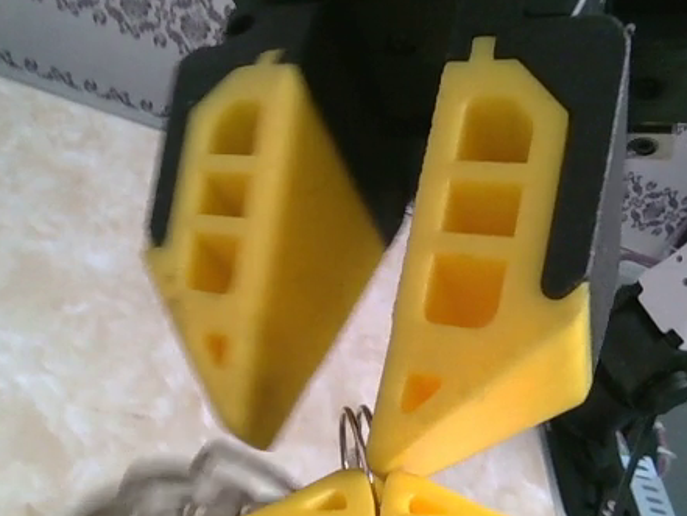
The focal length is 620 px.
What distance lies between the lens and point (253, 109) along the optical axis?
0.109 m

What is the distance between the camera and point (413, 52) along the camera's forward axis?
0.123 m

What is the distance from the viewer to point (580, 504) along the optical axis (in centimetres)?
46.9

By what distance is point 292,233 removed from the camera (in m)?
0.106

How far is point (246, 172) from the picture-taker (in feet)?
0.344

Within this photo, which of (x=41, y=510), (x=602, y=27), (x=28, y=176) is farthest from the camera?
(x=28, y=176)

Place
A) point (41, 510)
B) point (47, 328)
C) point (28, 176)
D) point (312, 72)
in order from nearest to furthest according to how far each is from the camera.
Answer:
point (312, 72), point (41, 510), point (47, 328), point (28, 176)

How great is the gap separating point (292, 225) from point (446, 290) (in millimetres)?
30

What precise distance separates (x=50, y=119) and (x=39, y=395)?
28.8cm

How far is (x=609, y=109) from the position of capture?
0.267 ft

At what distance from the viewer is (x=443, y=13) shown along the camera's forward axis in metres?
0.113

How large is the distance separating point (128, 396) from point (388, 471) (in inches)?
13.82

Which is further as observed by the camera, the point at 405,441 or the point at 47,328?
the point at 47,328

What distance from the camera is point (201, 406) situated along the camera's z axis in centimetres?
41.5

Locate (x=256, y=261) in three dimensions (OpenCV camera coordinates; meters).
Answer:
(-0.014, 0.001, 0.101)

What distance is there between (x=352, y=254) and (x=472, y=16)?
0.174 feet

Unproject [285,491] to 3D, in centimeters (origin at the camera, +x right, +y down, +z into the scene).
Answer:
(-3.7, 15.1, 39.3)

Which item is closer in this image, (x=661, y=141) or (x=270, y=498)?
(x=661, y=141)

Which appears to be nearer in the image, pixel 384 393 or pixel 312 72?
pixel 384 393

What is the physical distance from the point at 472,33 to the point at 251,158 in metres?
0.041

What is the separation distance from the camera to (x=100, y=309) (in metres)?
0.441

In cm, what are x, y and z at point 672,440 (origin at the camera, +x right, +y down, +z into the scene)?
(32.3, 17.9, 57.6)
